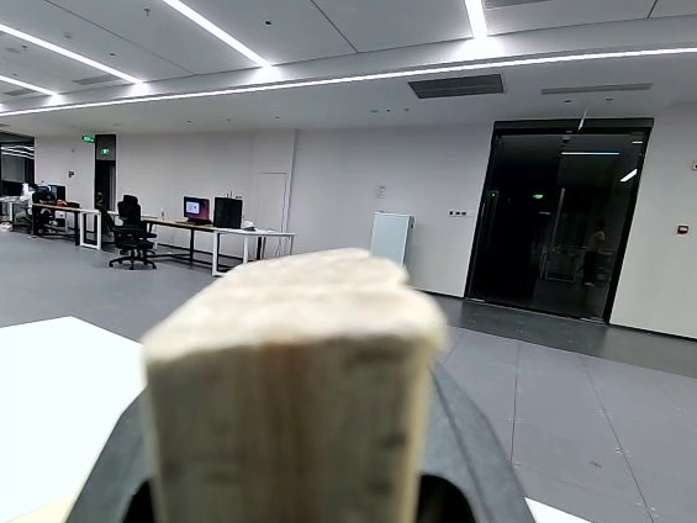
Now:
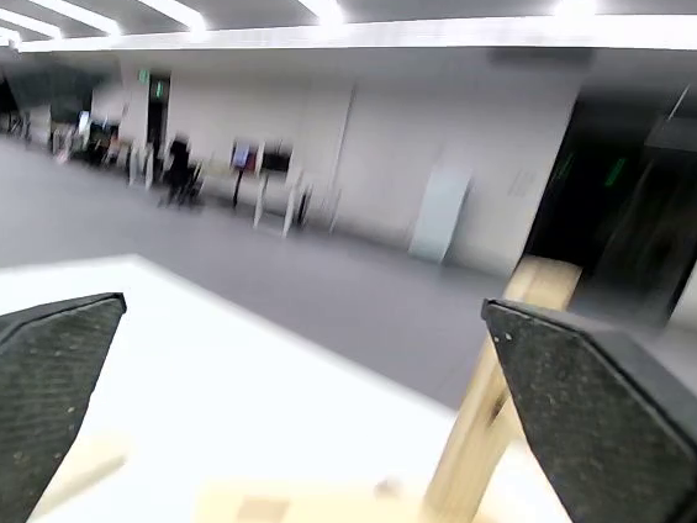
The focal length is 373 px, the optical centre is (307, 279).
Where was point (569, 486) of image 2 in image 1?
on the gripper
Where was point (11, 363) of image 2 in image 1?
on the gripper
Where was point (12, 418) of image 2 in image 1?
on the gripper
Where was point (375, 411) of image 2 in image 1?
hidden
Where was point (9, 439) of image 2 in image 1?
on the gripper
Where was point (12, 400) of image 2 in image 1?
on the gripper
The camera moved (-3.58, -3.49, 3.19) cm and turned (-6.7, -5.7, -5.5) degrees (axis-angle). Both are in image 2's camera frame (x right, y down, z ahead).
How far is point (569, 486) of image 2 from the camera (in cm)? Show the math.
Match in image 1: it moves with the camera, so can't triangulate
Depth by eye ≈ 6.7 cm
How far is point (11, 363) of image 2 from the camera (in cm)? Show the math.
Match in image 1: it moves with the camera, so can't triangulate
Depth by eye ≈ 6.0 cm
